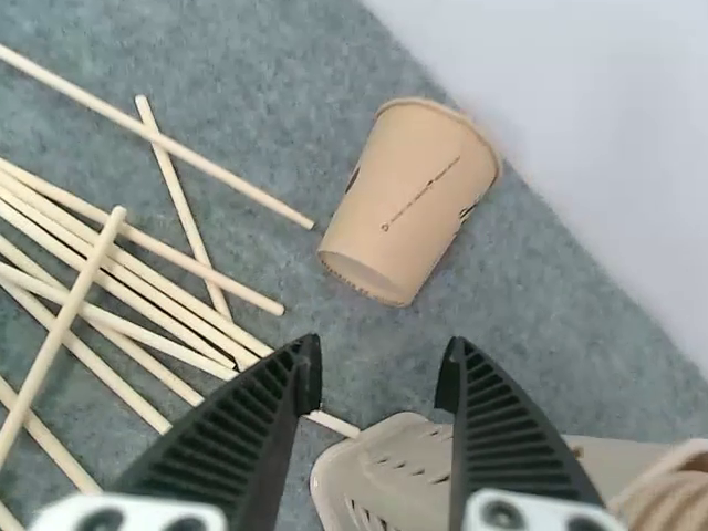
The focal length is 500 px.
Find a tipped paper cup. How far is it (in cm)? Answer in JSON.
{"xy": [410, 210], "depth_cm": 23.3}
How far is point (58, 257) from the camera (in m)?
0.221
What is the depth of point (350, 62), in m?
0.310
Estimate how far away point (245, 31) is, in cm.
28.7
